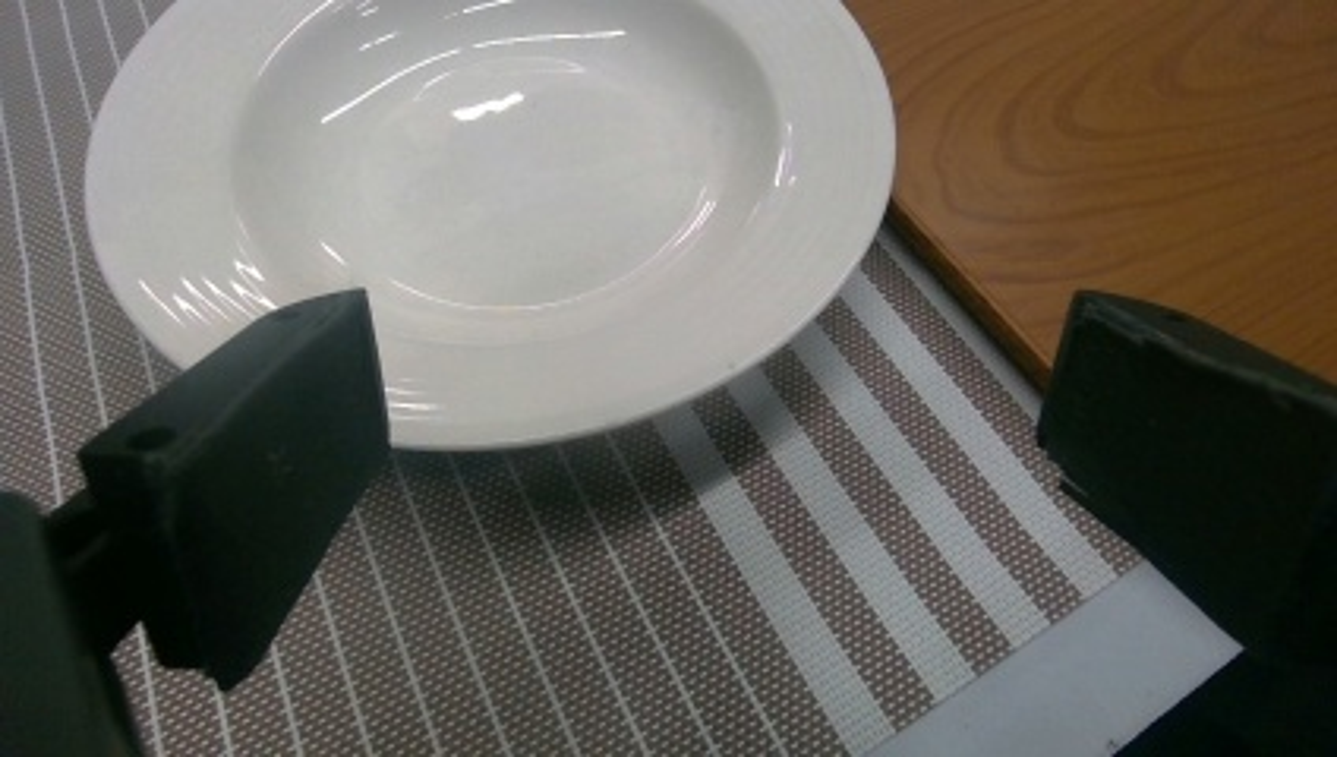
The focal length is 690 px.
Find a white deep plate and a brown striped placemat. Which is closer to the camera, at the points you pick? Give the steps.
White deep plate: pixel (581, 171), depth ~ 21.1 cm
Brown striped placemat: pixel (726, 578), depth ~ 16.1 cm
Depths: 16.1 < 21.1
Closer: brown striped placemat
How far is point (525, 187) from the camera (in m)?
0.208
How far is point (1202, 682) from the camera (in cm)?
15.4
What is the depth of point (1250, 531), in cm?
6.6
